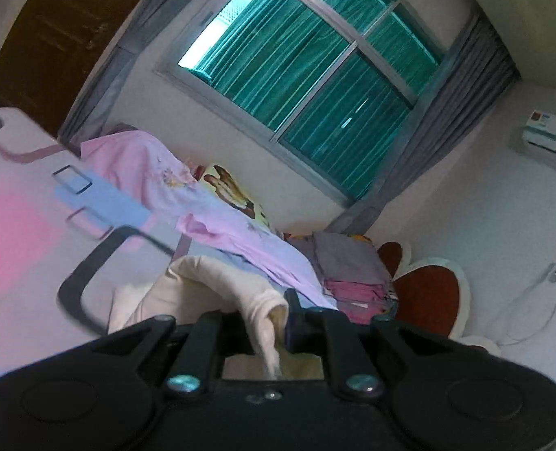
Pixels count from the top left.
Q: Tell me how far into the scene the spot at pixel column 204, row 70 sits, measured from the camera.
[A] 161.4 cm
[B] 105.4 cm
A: [A] 161.4 cm
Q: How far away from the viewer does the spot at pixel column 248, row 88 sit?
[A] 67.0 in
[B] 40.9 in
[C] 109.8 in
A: [A] 67.0 in
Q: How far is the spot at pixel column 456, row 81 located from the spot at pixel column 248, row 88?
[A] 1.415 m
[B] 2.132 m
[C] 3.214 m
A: [A] 1.415 m
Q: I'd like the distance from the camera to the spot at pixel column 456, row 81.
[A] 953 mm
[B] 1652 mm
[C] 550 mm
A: [B] 1652 mm
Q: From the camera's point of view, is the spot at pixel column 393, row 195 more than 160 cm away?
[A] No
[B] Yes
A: [B] Yes
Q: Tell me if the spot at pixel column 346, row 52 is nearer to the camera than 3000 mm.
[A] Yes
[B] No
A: [A] Yes
